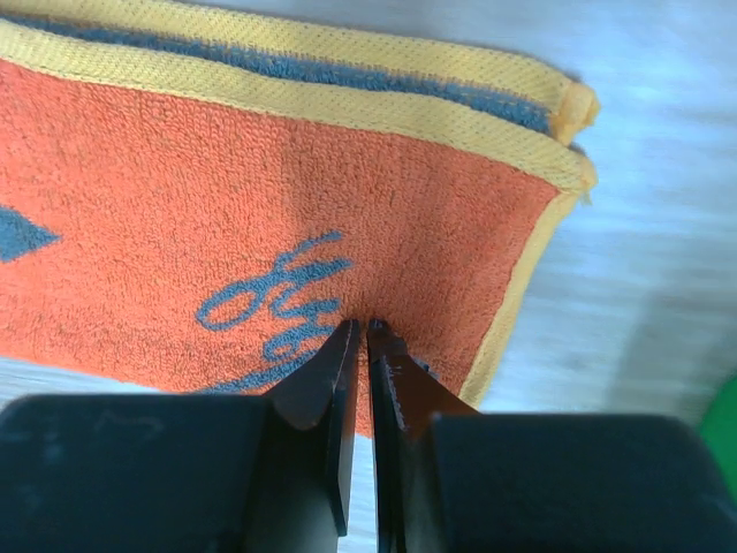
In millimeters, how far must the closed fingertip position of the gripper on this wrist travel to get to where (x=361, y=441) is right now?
63

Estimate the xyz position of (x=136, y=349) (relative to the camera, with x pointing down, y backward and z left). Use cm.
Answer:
(2.6, -16.0, 8.3)

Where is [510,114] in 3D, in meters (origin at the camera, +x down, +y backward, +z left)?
(-0.038, -0.106, -0.033)

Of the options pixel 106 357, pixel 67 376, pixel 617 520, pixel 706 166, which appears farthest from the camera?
pixel 67 376

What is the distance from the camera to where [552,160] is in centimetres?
10.9

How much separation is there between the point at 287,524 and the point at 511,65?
3.94 inches

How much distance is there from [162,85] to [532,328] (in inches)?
4.95

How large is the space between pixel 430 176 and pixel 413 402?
6.1 cm

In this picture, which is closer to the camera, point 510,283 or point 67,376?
point 510,283

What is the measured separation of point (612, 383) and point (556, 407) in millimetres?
21

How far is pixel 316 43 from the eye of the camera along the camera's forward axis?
10.5cm

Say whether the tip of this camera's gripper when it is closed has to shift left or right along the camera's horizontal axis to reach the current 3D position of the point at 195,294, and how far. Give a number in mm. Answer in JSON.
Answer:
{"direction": "left", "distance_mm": 54}

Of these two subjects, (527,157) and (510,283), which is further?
(510,283)

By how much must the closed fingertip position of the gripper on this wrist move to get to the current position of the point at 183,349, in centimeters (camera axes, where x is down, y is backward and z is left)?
(0.8, -0.8, 6.3)

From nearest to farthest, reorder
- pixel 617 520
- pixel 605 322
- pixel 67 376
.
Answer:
pixel 617 520, pixel 605 322, pixel 67 376

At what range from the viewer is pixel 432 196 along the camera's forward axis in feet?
0.391

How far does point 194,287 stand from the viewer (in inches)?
5.69

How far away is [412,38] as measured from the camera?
10.2 cm

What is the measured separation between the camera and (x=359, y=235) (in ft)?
0.419

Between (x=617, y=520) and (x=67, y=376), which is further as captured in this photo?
(x=67, y=376)

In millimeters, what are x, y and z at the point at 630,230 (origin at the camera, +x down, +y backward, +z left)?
(-12, -120, -70)

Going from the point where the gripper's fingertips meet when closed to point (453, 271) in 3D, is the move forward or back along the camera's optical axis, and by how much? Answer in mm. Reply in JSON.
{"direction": "back", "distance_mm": 20}

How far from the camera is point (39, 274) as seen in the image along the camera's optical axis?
0.149 metres

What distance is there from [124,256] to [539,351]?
5.39 inches

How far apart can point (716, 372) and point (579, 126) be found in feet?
0.315

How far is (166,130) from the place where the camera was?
4.66 inches

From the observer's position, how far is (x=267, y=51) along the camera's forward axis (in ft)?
0.353
